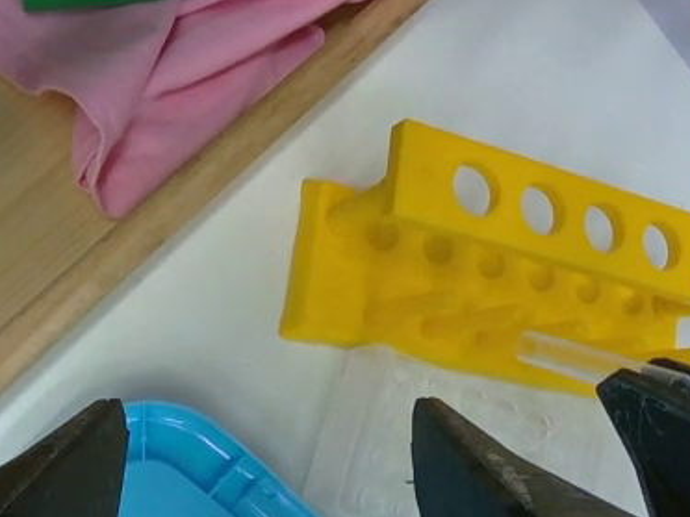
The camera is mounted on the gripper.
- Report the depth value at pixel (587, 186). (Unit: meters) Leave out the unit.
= 0.32
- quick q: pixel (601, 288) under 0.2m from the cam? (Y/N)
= N
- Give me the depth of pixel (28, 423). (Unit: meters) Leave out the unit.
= 0.28
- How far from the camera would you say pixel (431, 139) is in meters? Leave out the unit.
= 0.28
